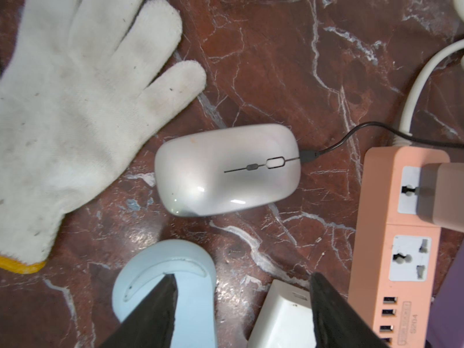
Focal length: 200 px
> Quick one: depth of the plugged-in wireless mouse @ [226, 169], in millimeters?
Around 136 mm.
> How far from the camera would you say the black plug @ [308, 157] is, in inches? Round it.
It's 6 in away.
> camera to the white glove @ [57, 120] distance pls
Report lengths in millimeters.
About 134 mm from the camera.
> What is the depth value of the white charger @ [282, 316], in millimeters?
Around 147 mm.
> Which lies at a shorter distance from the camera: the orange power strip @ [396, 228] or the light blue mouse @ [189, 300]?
Pretty sure it's the light blue mouse.
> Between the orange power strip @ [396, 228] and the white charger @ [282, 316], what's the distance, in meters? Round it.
Roughly 0.11 m.
